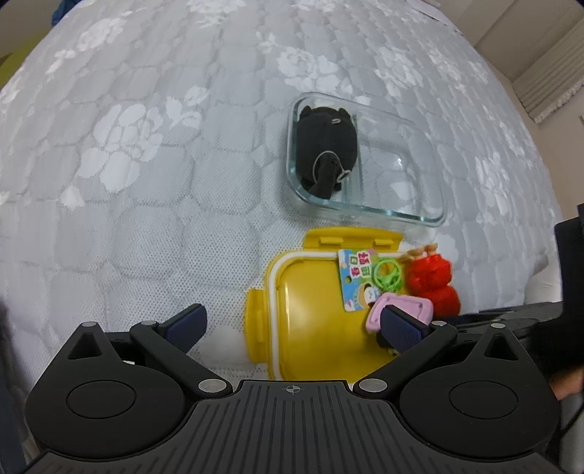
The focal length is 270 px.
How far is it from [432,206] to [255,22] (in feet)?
1.437

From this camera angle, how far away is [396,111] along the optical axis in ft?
1.260

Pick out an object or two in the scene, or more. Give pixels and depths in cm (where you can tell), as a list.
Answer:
- two-compartment glass dish (419, 175)
- red toy (432, 281): 23.9 cm
- black plush (325, 146): 24.1 cm
- pink-and-green plush charm (412, 306): 21.3 cm
- yellow lid (314, 314): 24.4 cm

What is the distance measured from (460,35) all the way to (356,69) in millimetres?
931

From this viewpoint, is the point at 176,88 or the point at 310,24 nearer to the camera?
the point at 176,88

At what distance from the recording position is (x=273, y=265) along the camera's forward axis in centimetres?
24.7

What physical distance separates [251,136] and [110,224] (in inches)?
7.11

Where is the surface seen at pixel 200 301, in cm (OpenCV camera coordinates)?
(-7.9, 5.3, 22.5)

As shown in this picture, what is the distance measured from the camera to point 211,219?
0.827 feet

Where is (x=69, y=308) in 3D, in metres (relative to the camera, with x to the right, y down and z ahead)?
(-0.205, 0.063, 0.184)

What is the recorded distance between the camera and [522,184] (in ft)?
1.487

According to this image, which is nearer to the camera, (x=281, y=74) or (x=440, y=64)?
(x=281, y=74)

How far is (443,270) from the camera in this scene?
0.242 metres

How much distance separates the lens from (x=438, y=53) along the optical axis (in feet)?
1.816

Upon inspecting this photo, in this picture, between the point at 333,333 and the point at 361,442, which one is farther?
the point at 333,333

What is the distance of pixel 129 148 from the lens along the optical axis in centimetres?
24.7

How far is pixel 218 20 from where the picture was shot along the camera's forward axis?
35.6 centimetres

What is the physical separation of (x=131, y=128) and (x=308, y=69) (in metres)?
0.271
